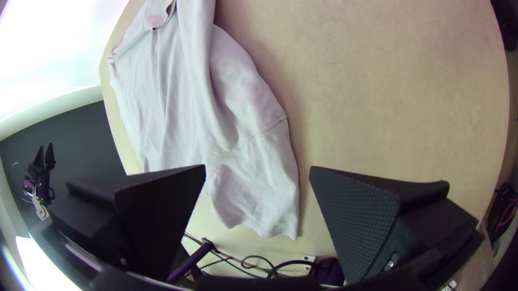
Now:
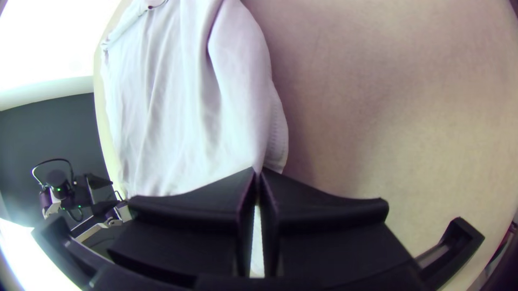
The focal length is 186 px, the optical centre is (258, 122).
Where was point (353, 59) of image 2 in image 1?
[311, 63]
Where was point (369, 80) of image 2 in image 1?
[324, 77]
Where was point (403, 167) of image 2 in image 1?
[359, 139]
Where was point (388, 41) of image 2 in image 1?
[337, 47]
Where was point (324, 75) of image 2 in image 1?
[292, 77]
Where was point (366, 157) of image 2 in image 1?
[329, 132]
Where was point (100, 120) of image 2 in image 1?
[115, 126]
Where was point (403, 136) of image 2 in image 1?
[355, 115]
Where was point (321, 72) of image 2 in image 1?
[290, 75]
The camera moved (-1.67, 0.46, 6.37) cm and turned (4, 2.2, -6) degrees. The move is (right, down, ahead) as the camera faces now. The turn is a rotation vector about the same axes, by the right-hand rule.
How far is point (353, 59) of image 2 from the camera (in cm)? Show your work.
In image 1: (311, 63)
Lens distortion: too large to triangulate
Estimated depth ≈ 11.5 cm
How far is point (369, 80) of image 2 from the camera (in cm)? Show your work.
In image 1: (324, 77)
Lens distortion: too large to triangulate
Estimated depth ≈ 11.2 cm
